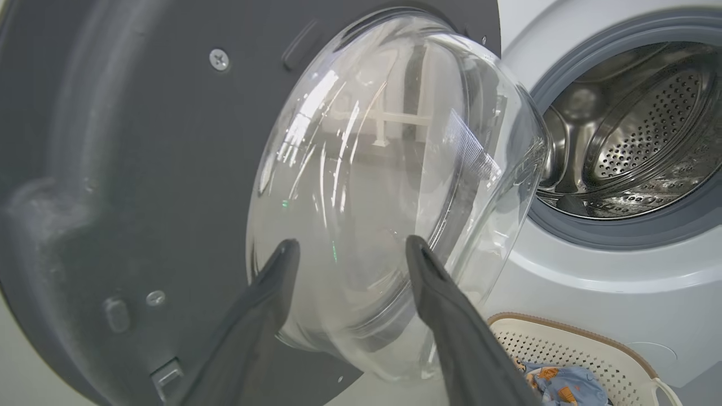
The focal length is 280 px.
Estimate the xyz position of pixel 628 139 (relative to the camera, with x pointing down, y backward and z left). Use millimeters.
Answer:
(-109, -530, -532)

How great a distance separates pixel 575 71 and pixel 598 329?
40.7 centimetres

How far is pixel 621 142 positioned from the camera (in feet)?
1.76

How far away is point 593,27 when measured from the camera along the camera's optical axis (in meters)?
0.28

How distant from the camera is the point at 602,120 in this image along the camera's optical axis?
532mm

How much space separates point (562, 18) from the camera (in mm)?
283

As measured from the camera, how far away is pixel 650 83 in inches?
18.58

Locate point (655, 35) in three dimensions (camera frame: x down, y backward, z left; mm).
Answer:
(-162, -262, -300)

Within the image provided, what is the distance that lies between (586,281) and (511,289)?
110 mm

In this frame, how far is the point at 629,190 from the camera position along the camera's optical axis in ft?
1.86

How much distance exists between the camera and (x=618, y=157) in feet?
1.81

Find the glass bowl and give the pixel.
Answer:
(395,185)

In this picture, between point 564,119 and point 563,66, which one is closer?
point 563,66

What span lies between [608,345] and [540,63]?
448 mm

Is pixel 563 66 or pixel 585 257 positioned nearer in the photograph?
pixel 563 66

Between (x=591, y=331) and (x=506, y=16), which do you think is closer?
(x=506, y=16)

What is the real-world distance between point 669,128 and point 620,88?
12.4 cm

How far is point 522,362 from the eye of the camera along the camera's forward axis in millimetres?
494
